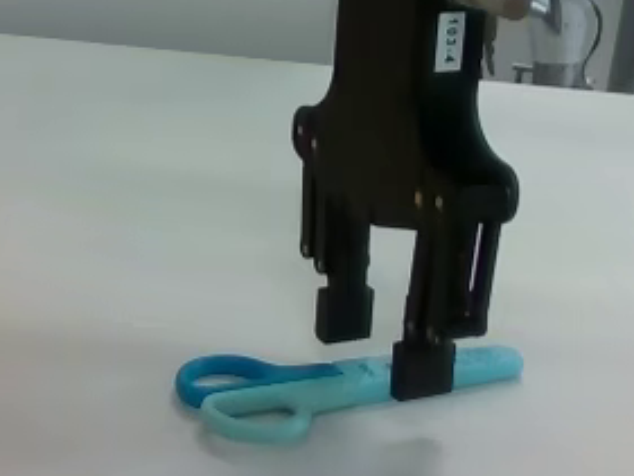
(1) distance from camera to pixel (398,127)?
Options: 15.1 inches | 8.8 inches
Solution: 15.1 inches
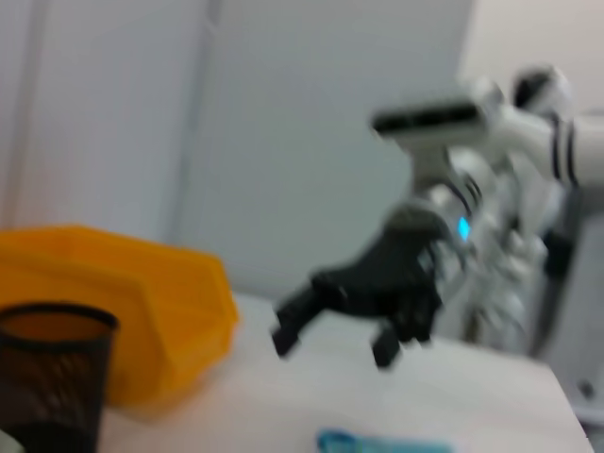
(2) distance from camera to the pen holder @ (52,378)?
Options: 7.5 inches | 14.2 inches
Solution: 14.2 inches
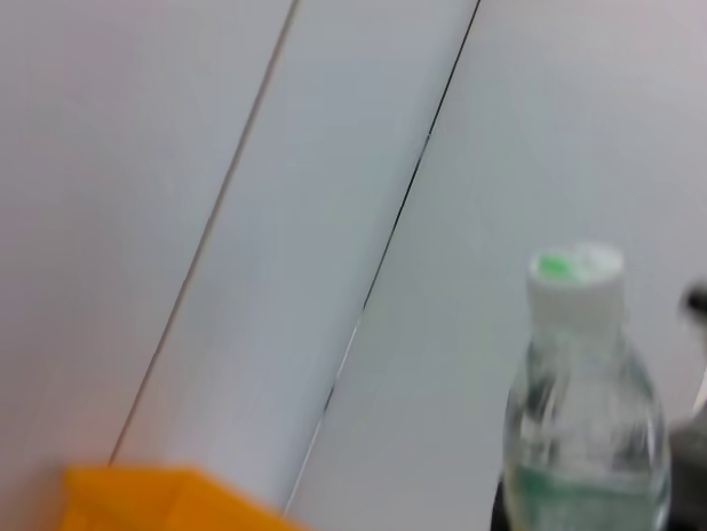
(3) distance from camera to the yellow trash can @ (151,501)?
Options: 21.8 inches | 10.8 inches | 88.7 inches | 44.0 inches
Solution: 21.8 inches
